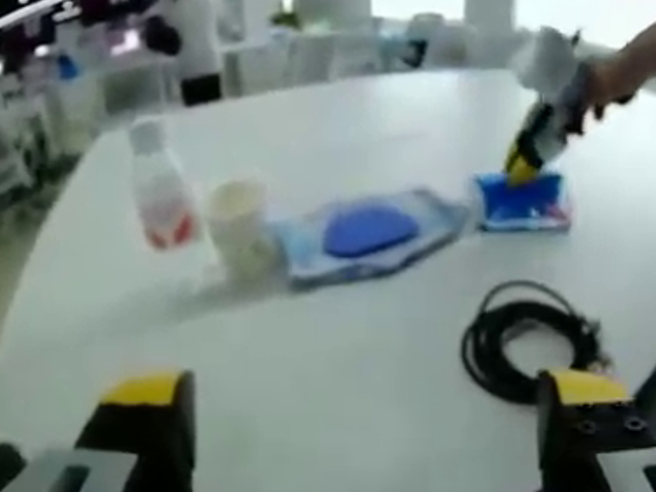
[request] Suppose the blue tissue pack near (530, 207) gets packed so it sits right over the plastic bottle near (165, 203). In the photo, does the blue tissue pack move left or right?
[reply] left
[request] From the camera's angle, does the blue tissue pack head right if it's pushed at the white cup?
[reply] no
[request] Would the plastic bottle near (165, 203) get closer to the centre if the camera's view shifted right?
[reply] no
[request] For an observer way out past the blue tissue pack and the plastic bottle near (165, 203), facing the camera, which would be the background object, the blue tissue pack or the plastic bottle near (165, 203)?
[reply] the plastic bottle
